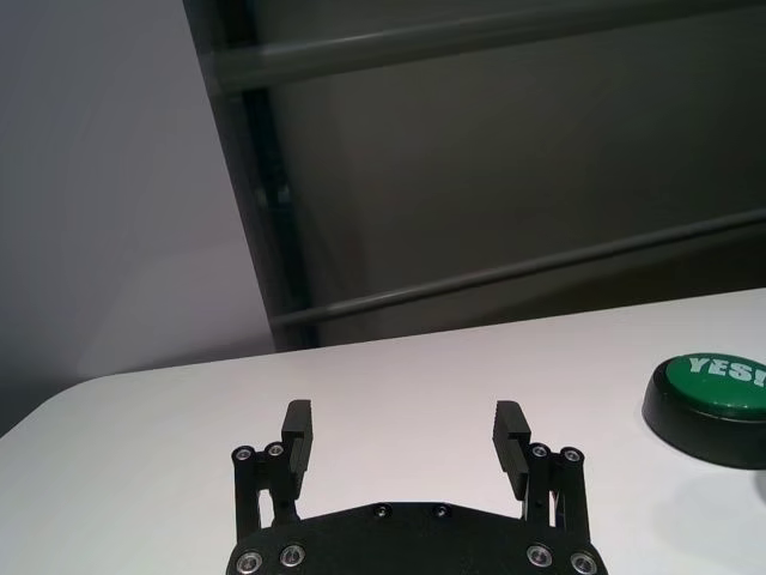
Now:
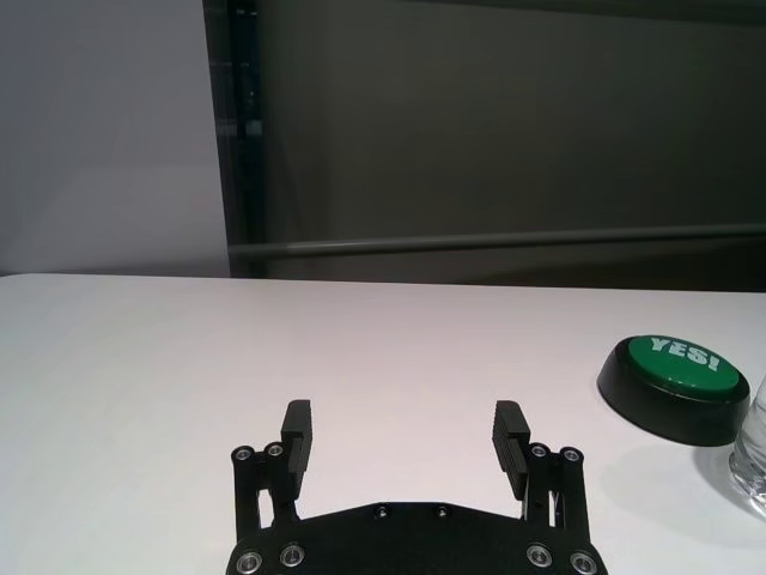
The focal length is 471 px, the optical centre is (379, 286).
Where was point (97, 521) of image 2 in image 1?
out of view
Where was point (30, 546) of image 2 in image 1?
out of view
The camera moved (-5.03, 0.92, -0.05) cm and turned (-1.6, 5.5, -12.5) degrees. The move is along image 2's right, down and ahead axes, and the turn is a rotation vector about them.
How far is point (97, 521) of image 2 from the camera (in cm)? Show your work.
In image 1: out of view, so can't triangulate
Depth ≈ 21.6 cm
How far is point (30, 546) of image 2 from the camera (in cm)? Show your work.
In image 1: out of view, so can't triangulate
Depth ≈ 20.4 cm
